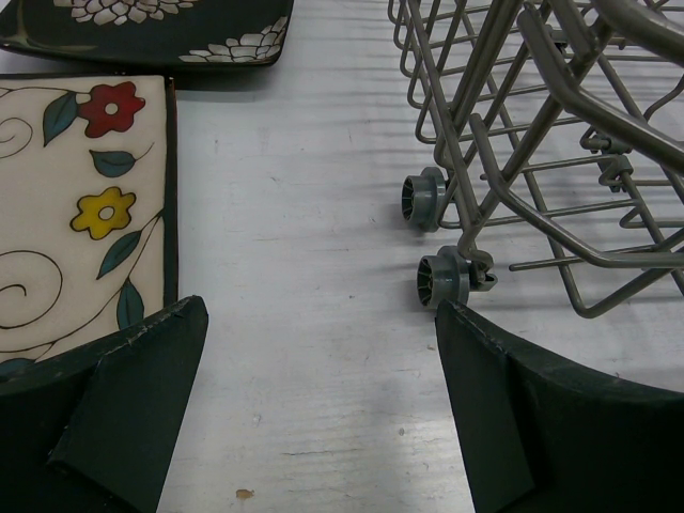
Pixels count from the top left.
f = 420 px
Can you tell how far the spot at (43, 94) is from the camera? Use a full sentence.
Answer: The spot at (43, 94) lies at roughly 25.8 cm from the camera.
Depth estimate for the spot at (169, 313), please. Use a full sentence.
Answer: Looking through the camera, the spot at (169, 313) is about 12.2 cm away.
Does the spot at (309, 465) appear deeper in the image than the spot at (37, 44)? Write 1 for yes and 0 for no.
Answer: 0
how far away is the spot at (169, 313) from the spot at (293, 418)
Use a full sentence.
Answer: As the crow flies, the spot at (293, 418) to the spot at (169, 313) is 9.0 cm.
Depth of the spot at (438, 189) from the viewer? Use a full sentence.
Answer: The camera is separated from the spot at (438, 189) by 21.8 cm.
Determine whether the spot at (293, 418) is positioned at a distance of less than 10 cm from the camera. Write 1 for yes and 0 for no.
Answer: 0
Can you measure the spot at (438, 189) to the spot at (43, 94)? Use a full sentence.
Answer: In the real scene, the spot at (438, 189) and the spot at (43, 94) are separated by 24.8 cm, point to point.
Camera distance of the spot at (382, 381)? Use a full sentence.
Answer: The camera is separated from the spot at (382, 381) by 19.8 cm.
